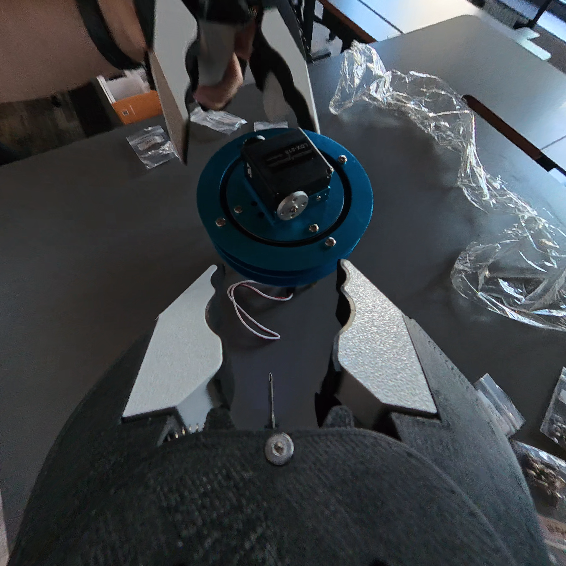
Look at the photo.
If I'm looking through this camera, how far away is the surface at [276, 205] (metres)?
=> Approx. 0.129 m
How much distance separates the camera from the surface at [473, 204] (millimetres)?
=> Approx. 257 mm
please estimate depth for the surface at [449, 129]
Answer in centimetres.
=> Approx. 28.3 cm
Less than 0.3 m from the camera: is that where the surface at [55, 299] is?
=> Yes
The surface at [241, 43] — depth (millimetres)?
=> Approx. 203 mm
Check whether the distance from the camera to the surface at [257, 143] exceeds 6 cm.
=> Yes
